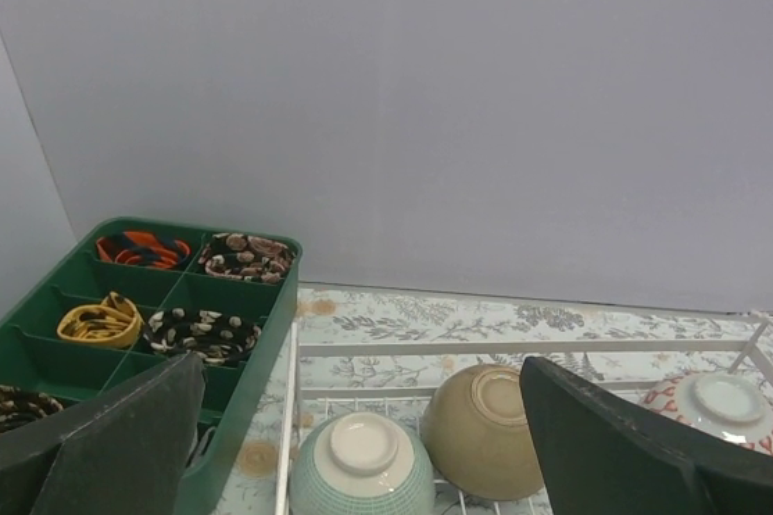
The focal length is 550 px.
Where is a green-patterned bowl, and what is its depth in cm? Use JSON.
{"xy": [360, 489], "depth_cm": 36.5}
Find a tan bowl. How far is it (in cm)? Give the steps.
Position in the image: (475, 429)
Edge pixels: (462, 370), (491, 498)
Size in pixels = sqrt((491 - 462)^2 + (498 - 370)^2) = 131 px
Actual size ≈ 9.8 cm
Depth = focal length * actual size / size in pixels = 550 * 9.8 / 131 = 41.1 cm
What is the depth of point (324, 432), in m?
0.40
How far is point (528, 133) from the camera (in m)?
0.56
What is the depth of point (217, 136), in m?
0.59
